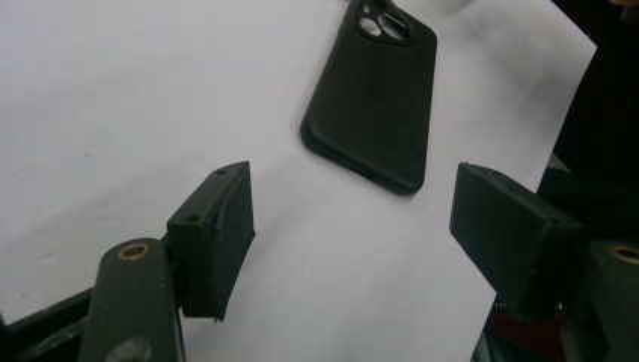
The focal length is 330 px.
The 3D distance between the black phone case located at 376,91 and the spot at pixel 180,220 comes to 16.2cm.
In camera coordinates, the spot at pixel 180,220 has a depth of 7.0cm.
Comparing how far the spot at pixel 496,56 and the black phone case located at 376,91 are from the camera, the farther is the spot at pixel 496,56.
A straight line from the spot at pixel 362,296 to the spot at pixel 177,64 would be 14.8cm long.
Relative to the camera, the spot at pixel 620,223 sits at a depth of 25.1cm.
